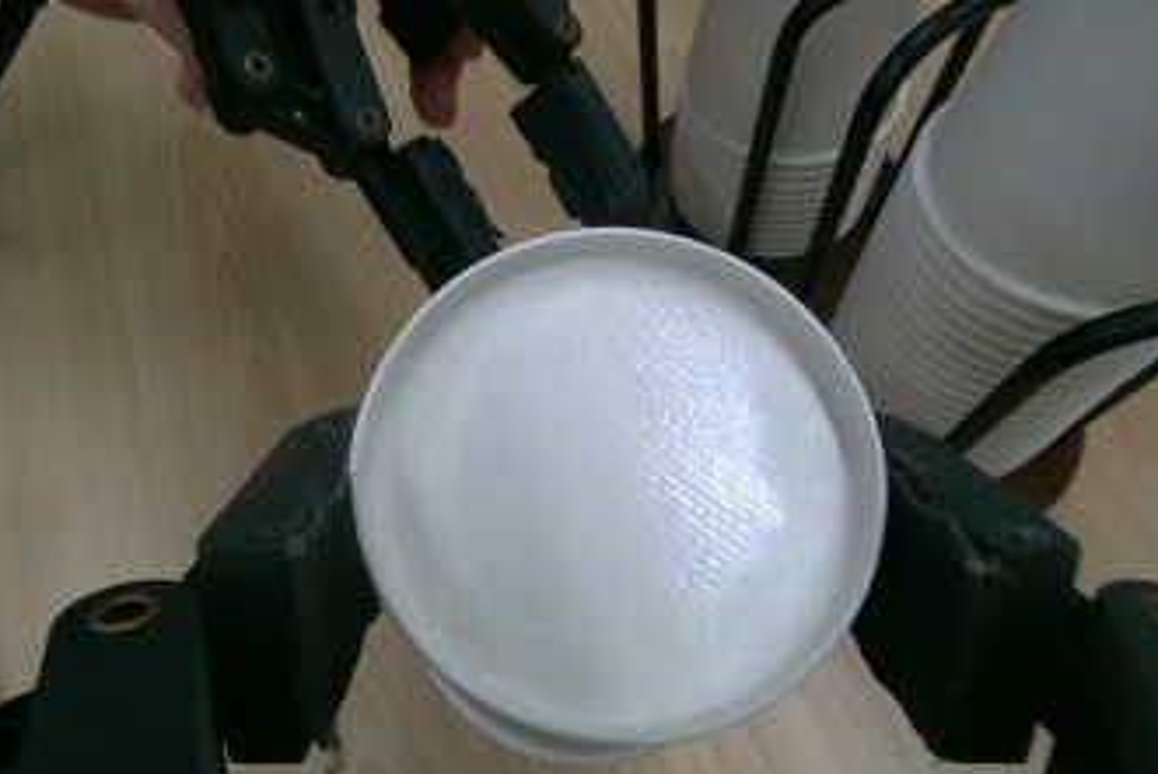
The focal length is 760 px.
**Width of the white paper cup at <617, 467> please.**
6 centimeters.

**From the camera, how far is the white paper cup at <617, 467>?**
8 centimeters.

